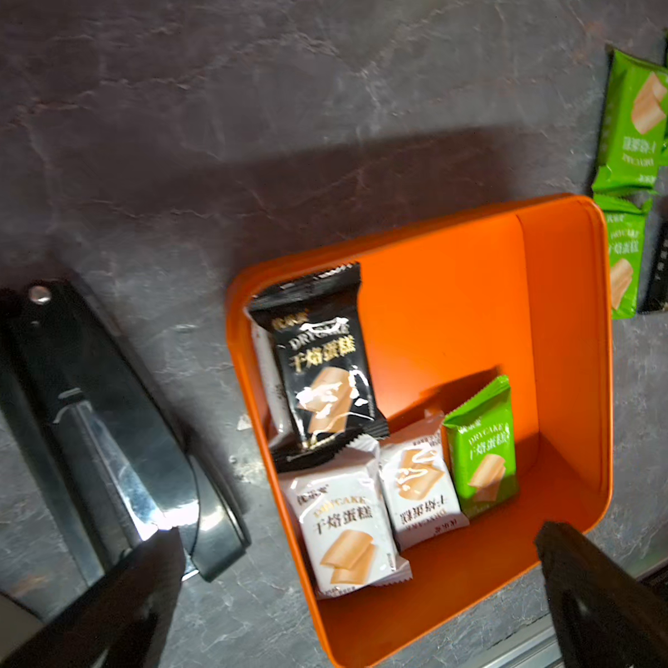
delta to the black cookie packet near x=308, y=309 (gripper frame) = 2.4 cm to the left, 2.1 cm up, 8.9 cm forward
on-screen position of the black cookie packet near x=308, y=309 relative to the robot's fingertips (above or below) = above
